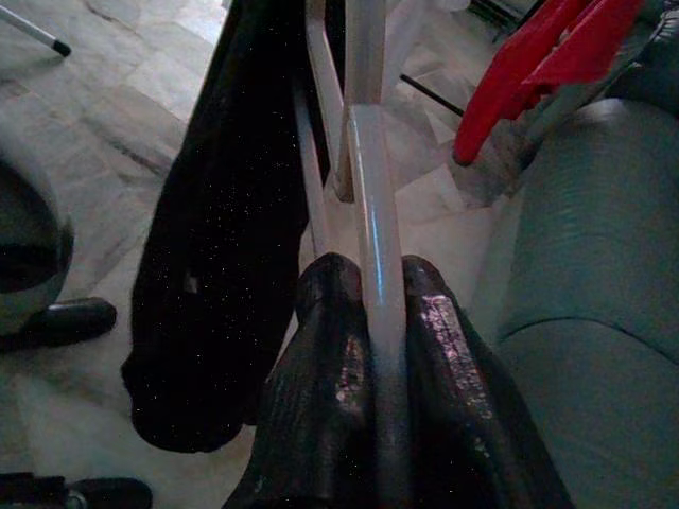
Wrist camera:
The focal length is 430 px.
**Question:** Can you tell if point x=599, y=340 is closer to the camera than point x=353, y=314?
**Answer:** No.

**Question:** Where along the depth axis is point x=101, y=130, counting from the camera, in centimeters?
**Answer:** 86.5 cm.

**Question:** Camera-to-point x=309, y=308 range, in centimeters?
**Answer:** 7.2 cm.

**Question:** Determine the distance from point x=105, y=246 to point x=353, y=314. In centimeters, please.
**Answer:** 78.6 cm.

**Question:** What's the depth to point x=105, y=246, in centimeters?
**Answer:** 74.2 cm.

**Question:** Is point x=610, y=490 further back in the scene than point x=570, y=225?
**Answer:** No.

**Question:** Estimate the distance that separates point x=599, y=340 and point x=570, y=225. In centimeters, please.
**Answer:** 21.1 cm.

